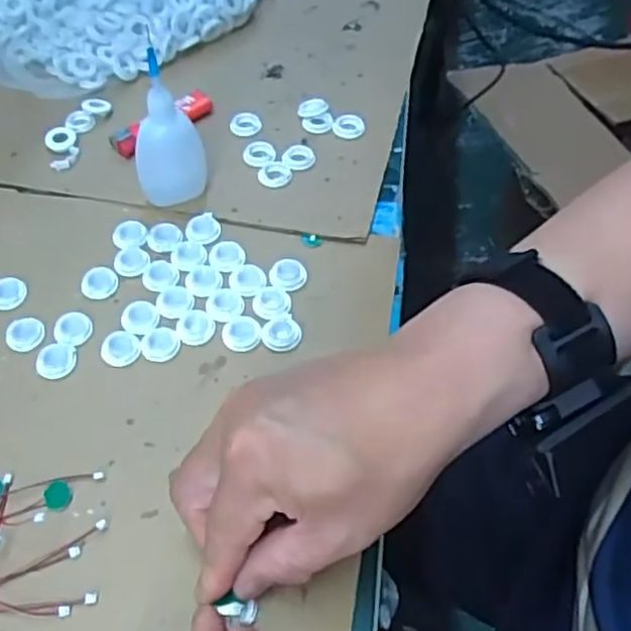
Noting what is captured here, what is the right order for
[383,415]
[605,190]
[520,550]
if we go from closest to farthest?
1. [383,415]
2. [605,190]
3. [520,550]

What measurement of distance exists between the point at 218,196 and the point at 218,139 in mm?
63

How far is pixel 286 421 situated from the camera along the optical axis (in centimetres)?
28.1

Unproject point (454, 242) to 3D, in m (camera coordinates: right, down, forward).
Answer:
(0.273, -0.147, 1.440)

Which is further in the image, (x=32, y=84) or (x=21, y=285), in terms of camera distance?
(x=32, y=84)

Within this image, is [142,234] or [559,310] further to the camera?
[142,234]

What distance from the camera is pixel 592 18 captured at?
187.8 centimetres

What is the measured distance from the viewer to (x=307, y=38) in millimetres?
591

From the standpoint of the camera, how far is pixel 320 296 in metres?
0.436

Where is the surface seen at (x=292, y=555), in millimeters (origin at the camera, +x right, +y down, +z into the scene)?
(-10, 103, 301)

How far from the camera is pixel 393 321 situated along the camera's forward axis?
430 millimetres

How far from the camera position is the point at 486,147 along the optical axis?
1.562m

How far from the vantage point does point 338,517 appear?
0.931 feet

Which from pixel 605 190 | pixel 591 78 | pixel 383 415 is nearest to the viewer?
pixel 383 415

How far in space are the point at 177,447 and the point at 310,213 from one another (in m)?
0.181

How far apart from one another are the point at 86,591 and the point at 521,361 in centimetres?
22.6

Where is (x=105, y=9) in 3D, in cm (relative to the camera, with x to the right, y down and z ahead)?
(-17.2, -25.1, 55.6)

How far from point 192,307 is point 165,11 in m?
0.286

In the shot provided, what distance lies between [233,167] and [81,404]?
7.96 inches

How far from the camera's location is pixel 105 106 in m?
0.528

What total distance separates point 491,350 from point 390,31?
0.390 metres

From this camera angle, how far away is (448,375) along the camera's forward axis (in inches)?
11.73

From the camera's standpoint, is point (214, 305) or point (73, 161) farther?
point (73, 161)
